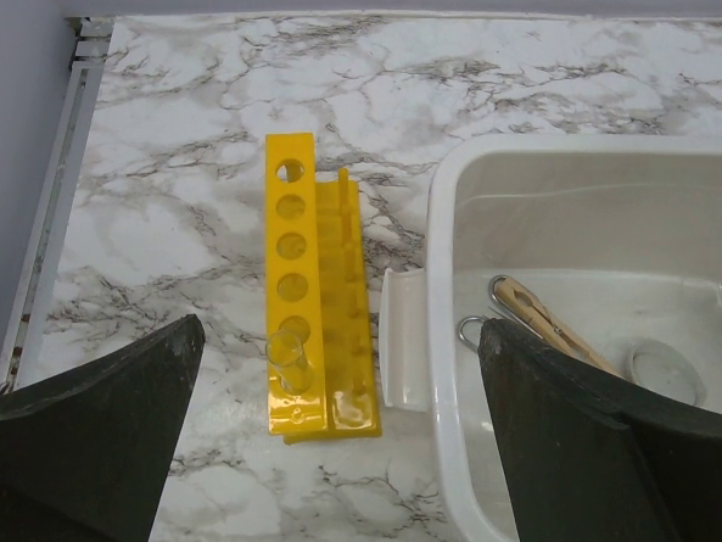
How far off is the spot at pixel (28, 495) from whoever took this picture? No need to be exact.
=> 7 centimetres.
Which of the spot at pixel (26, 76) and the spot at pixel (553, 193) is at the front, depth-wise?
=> The spot at pixel (553, 193).
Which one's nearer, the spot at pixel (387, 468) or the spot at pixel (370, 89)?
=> The spot at pixel (387, 468).
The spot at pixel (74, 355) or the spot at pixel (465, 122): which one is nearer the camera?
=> The spot at pixel (74, 355).
